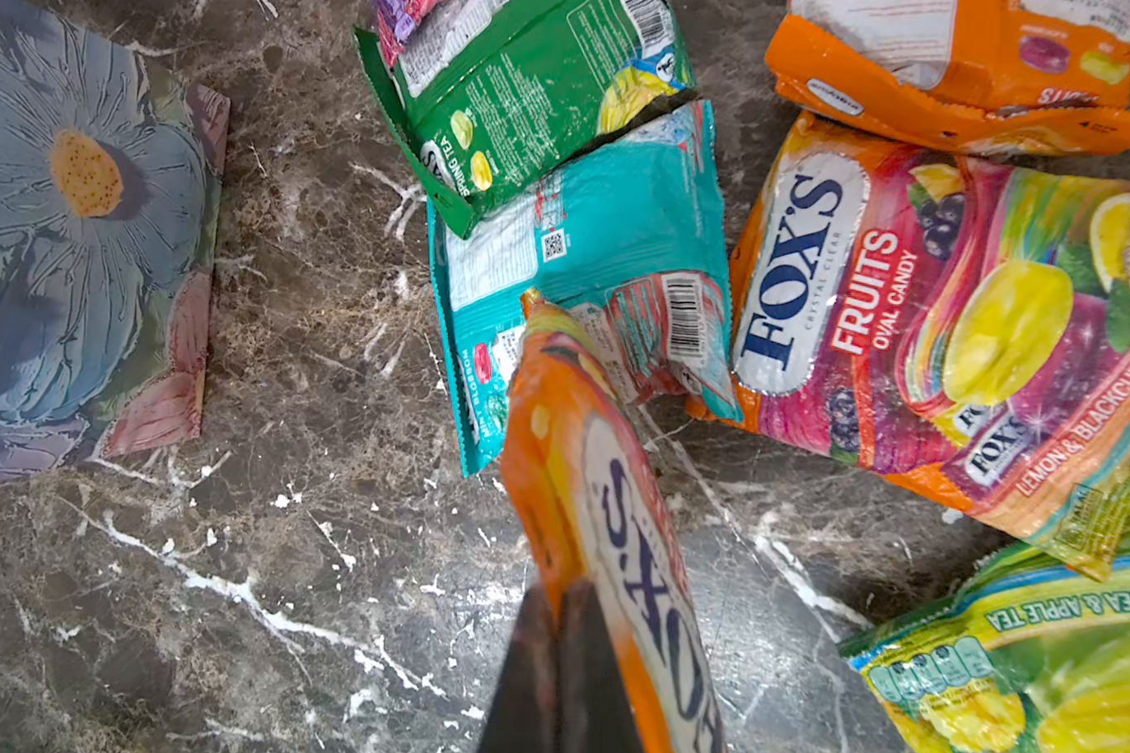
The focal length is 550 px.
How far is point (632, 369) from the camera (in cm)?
23.2
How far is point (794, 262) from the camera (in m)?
0.225
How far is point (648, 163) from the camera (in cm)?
24.0
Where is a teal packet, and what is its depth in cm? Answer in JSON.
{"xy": [608, 236], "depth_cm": 23.6}
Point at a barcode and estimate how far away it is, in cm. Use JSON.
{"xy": [685, 309], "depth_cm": 21.9}
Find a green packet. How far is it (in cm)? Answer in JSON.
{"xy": [537, 62], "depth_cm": 25.4}
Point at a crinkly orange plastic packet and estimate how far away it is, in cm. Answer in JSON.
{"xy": [959, 27], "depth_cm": 19.3}
